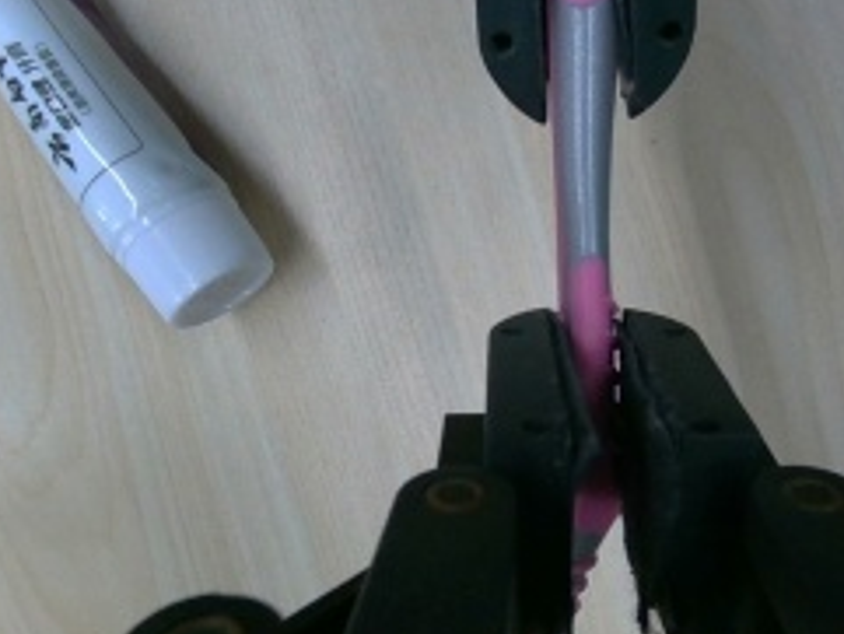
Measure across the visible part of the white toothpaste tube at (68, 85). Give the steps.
Physical size ≈ 2.4 cm
Opposite edges: (21, 121), (114, 52)
Apparent size = √((114 - 21)² + (121 - 52)²) = 116 px
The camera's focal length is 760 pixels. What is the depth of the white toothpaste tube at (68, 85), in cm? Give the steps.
Distance from the camera = focal length · physical size / apparent size = 760 · 2.4 / 116 = 15.7 cm
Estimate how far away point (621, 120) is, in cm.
17.8
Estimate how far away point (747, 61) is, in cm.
17.4
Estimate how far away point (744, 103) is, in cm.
17.5
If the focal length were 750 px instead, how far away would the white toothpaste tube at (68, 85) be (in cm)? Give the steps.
Distance from the camera = focal length · physical size / apparent size = 750 · 2.4 / 116 = 15.5 cm
